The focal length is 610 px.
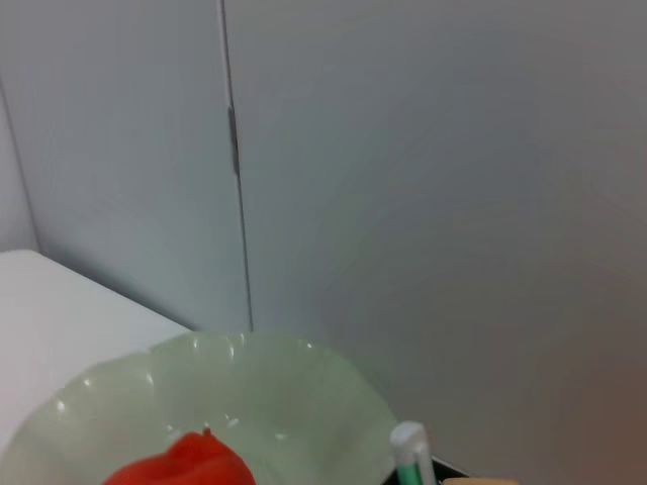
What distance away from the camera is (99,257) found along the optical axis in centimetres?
63.8

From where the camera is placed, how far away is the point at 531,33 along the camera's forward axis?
26.5cm

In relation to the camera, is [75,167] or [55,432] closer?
[55,432]

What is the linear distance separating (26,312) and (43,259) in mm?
124

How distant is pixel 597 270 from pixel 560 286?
0.067ft

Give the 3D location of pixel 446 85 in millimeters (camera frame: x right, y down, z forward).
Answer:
(57, -77, 300)

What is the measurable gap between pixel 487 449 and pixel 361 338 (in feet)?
0.330

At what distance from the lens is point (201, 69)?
1.389ft

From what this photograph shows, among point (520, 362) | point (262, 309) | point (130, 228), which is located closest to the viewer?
point (520, 362)

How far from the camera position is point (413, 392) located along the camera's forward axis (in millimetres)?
386

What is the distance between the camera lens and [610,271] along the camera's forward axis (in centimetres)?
27.6

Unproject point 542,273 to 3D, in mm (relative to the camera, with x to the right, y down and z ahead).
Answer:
(103, 14, 299)

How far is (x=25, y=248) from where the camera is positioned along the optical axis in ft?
2.422

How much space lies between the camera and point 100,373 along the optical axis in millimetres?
403

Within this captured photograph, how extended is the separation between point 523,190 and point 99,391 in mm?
286

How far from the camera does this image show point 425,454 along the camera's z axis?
0.237 meters

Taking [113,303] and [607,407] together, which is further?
[113,303]

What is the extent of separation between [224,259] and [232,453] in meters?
0.177

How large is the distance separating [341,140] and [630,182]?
6.25 inches

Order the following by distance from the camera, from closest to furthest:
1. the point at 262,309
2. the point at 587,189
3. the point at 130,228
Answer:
the point at 587,189 → the point at 262,309 → the point at 130,228

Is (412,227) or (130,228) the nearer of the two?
(412,227)

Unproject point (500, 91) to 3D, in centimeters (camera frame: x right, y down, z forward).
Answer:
(7.8, -7.0, 28.2)

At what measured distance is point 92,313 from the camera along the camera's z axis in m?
0.576
